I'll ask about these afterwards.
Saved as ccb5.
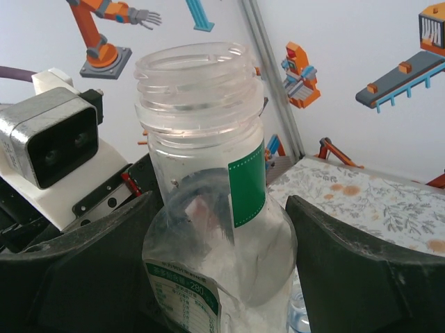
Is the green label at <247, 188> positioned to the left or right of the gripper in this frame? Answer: That's right.
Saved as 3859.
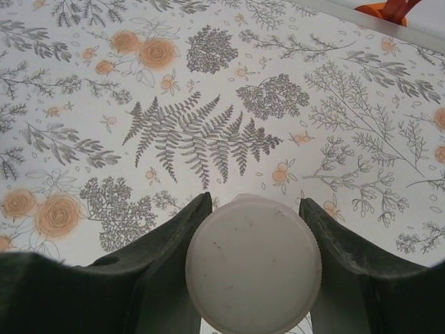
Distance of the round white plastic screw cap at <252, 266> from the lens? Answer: Roughly 4 inches.
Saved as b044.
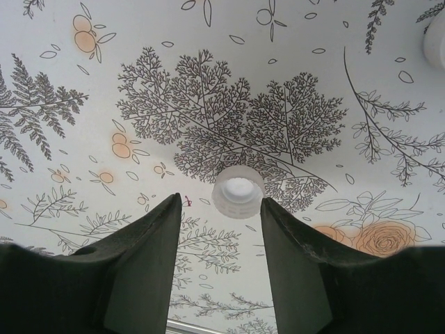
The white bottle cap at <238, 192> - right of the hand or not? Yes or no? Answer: Yes
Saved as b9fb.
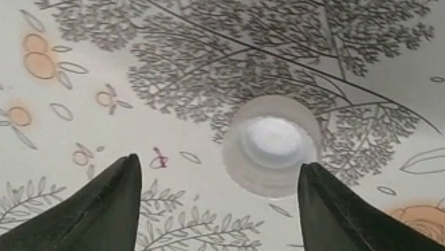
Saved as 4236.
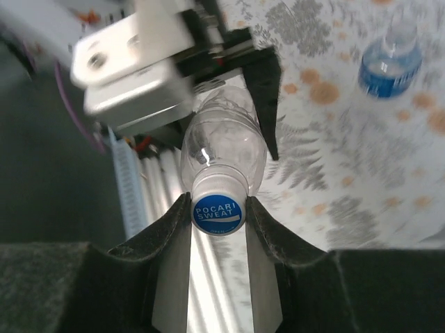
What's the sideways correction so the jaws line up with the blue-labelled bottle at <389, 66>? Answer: It comes to 7 inches right.
